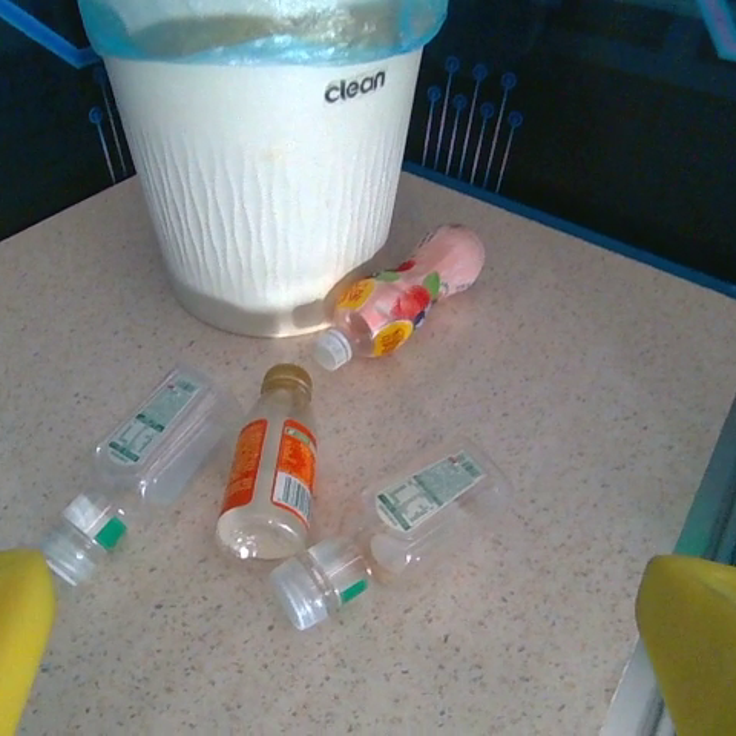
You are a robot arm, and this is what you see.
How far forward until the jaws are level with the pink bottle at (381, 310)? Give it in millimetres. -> Close to 401mm.
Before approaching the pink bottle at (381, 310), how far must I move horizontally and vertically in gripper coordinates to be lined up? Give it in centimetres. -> Move 3.0cm right and 11.3cm down.
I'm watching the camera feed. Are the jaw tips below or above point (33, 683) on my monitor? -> The jaw tips appear above point (33, 683) in the image.
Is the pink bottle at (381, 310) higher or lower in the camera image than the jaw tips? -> In the camera image, the pink bottle at (381, 310) appears higher than the jaw tips.
